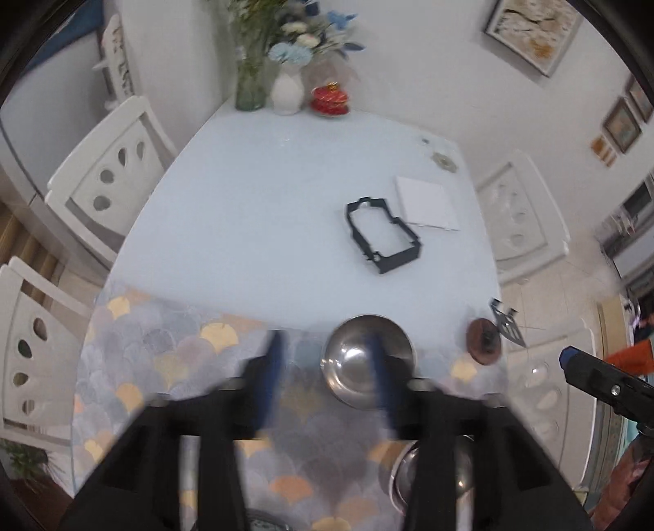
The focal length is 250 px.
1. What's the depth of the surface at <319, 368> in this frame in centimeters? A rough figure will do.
32 centimetres
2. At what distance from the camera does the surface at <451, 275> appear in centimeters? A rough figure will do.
45 centimetres
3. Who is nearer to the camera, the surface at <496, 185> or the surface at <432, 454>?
the surface at <432, 454>
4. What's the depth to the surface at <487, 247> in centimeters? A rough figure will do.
51 centimetres
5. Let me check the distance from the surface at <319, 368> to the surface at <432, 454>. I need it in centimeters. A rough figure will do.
29 centimetres
